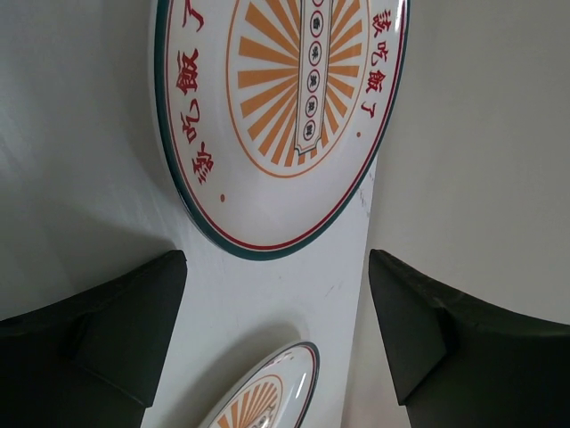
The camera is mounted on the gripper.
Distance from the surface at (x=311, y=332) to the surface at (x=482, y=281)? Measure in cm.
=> 15.6
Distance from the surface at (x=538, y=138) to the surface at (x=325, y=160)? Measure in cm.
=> 14.0
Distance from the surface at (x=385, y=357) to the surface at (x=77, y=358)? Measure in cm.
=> 43.4
